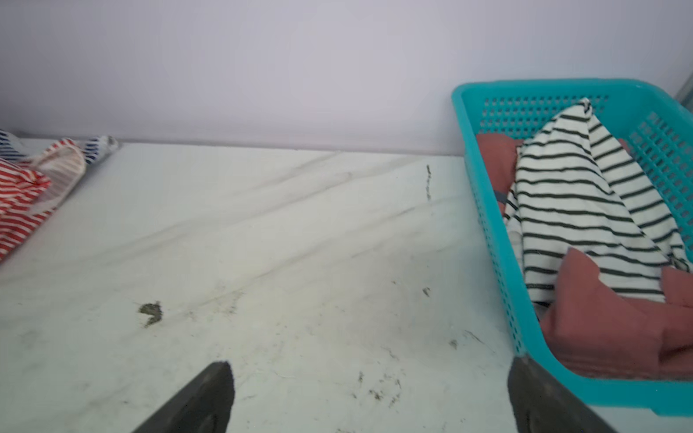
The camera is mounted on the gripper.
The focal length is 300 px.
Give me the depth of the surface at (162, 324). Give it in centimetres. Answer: 33.7
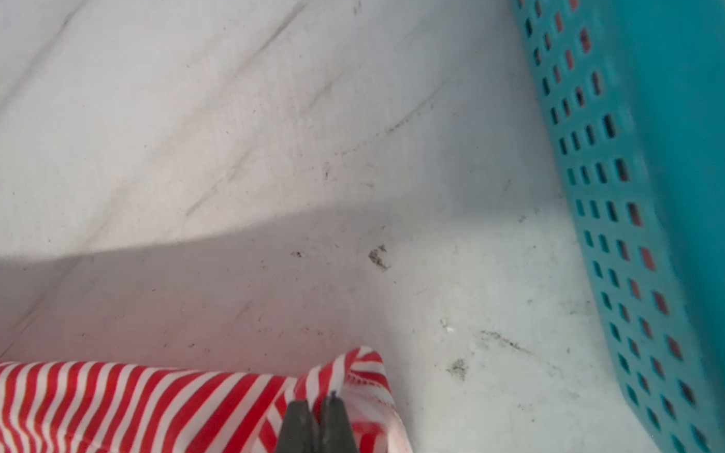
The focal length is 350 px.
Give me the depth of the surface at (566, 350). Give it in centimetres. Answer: 16.0
